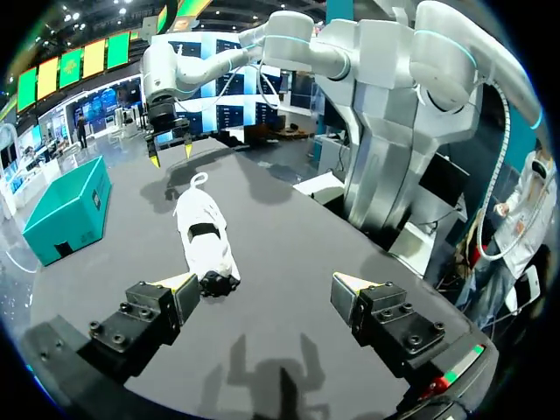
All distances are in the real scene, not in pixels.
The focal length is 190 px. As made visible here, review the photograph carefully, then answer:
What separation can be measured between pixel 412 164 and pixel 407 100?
0.27 meters

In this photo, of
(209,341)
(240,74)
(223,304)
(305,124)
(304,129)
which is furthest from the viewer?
(305,124)

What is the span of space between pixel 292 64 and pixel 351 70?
9.77 inches

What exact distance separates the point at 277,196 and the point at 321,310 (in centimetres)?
35.6

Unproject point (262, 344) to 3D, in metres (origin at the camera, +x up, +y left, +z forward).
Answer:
(-0.209, 0.015, 0.229)

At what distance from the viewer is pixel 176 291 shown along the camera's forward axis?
0.08 m

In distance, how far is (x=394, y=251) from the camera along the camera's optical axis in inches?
26.55

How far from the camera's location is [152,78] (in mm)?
319

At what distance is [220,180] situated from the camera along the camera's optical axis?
61.6 centimetres

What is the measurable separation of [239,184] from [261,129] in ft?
10.31

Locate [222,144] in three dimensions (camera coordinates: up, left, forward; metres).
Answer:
(0.345, 0.269, 0.936)

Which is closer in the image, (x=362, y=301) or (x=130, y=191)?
(x=362, y=301)

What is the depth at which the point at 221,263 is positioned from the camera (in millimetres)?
258

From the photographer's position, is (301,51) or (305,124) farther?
(305,124)

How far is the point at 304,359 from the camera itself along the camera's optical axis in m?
0.21

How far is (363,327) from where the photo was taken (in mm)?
65

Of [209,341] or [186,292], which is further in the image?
[209,341]

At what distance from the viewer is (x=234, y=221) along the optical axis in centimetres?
45.3

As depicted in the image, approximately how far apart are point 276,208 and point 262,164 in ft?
7.41

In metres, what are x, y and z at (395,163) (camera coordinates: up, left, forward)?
(0.167, -0.455, 0.559)

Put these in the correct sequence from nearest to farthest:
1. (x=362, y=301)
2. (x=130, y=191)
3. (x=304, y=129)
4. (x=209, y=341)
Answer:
(x=362, y=301)
(x=209, y=341)
(x=130, y=191)
(x=304, y=129)

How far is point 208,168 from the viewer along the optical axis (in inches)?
27.15

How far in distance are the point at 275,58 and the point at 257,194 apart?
15.73 inches
